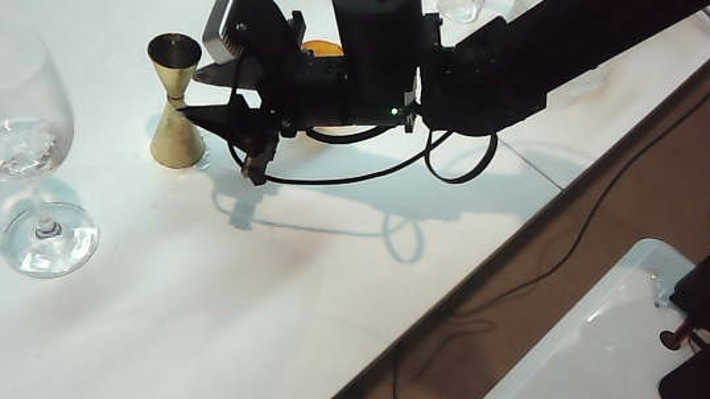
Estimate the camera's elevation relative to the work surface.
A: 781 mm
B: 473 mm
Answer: B
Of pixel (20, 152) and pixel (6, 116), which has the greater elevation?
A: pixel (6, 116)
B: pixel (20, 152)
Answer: A
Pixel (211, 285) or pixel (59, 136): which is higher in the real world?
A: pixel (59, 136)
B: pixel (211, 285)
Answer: A
